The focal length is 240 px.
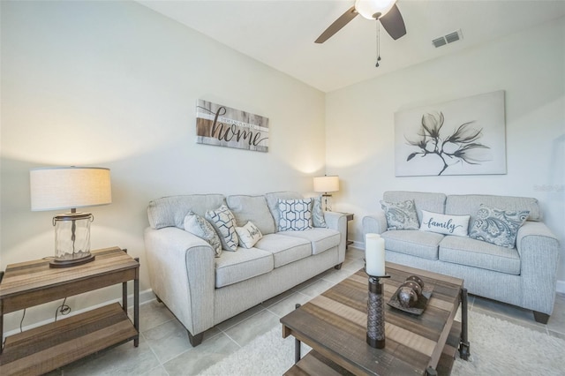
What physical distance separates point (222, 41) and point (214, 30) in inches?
7.2

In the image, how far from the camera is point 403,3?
2121 mm

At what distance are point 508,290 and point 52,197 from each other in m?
3.38

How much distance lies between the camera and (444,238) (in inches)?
96.7

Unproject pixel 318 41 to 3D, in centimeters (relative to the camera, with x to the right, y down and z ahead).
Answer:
(33, -135, 216)

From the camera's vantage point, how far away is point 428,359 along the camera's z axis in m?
0.91

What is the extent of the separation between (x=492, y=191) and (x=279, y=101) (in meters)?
2.89

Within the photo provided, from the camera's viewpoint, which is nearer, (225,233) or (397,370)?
(397,370)

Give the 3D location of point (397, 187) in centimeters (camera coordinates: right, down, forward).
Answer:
(169, -1, 345)

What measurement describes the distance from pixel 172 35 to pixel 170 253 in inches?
83.9

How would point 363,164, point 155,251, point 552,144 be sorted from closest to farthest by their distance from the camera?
point 155,251 → point 552,144 → point 363,164

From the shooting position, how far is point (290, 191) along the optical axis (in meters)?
3.61

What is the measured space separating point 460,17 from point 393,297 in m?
2.77

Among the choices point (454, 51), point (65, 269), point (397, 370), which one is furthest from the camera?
point (454, 51)

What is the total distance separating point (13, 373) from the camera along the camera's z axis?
3.83 ft

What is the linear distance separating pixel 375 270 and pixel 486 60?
3.29 metres

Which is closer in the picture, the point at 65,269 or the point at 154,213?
the point at 65,269

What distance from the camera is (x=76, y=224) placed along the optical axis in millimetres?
1611

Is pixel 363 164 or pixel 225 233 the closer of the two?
pixel 225 233

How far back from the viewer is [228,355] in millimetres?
1500

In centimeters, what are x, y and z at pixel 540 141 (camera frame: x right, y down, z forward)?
(271, -49, 247)

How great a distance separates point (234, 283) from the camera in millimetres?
1755

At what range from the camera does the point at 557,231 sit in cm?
238
